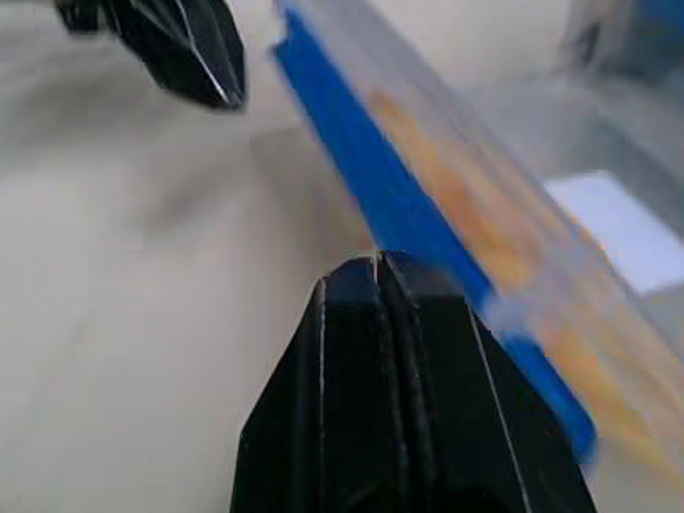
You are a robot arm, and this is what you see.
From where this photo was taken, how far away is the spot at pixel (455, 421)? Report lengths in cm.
6.1

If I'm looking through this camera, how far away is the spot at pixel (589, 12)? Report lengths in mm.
247

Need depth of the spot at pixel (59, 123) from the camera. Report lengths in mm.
275

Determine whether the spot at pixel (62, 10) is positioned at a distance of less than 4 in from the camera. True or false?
false

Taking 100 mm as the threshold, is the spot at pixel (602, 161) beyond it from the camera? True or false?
true

